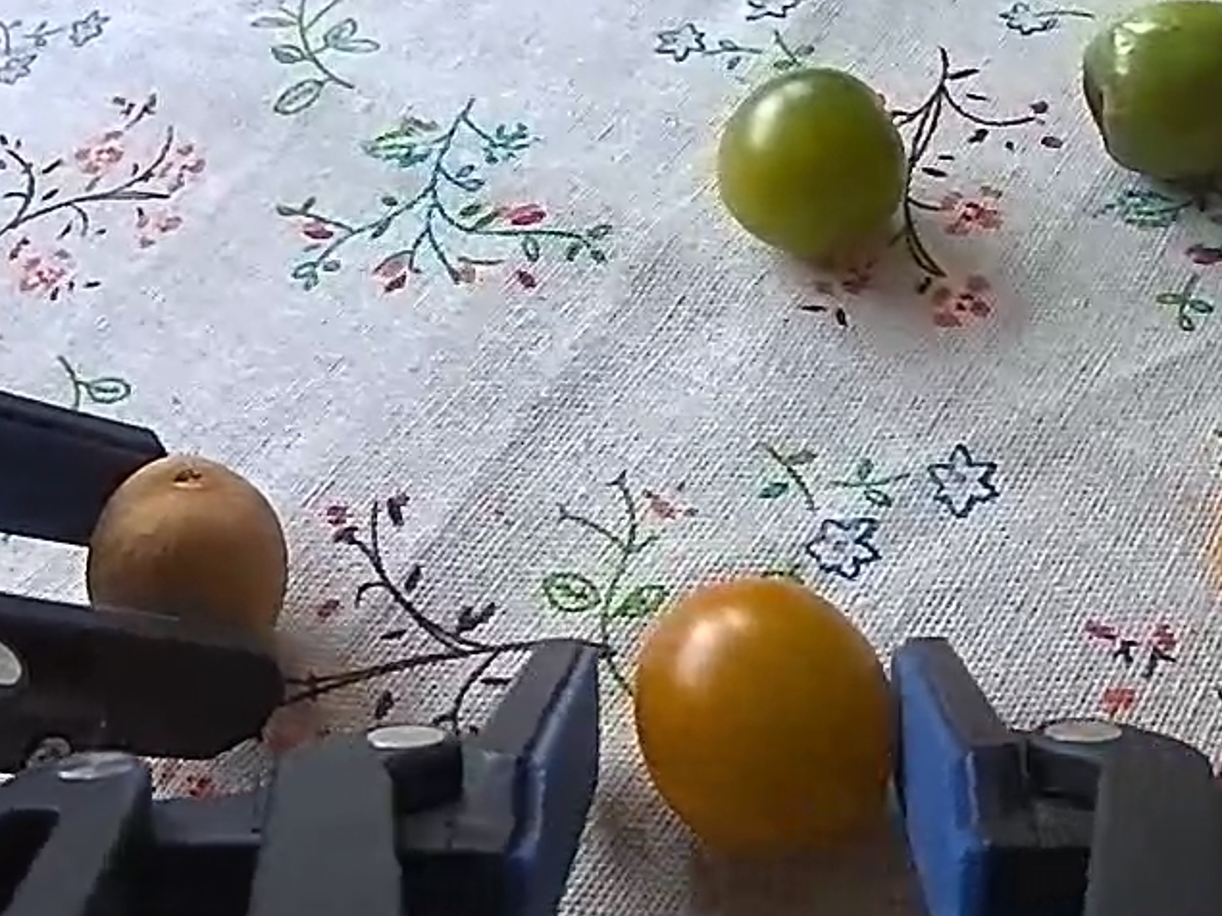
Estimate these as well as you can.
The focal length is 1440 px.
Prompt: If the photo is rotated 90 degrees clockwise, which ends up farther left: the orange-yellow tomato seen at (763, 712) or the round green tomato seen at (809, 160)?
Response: The orange-yellow tomato

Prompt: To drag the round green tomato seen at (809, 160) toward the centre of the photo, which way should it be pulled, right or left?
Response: Left

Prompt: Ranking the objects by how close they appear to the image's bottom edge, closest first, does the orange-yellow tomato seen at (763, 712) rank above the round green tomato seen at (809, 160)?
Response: Yes

